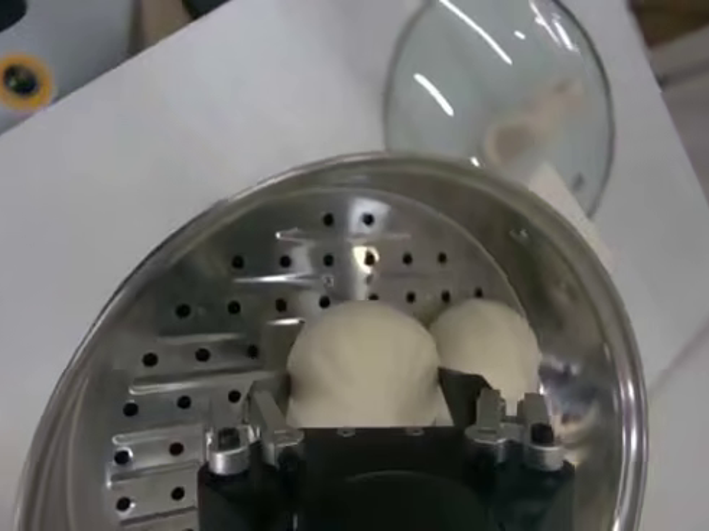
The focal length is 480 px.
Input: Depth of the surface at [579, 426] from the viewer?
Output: 29.4 centimeters.
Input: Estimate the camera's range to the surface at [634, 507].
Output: 26.7 centimeters.
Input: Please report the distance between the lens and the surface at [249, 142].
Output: 40.1 centimeters.
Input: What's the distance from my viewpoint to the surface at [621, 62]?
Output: 54.8 centimeters.
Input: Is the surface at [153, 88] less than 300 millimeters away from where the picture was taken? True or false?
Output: False.
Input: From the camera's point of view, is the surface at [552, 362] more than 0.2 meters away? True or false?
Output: True.
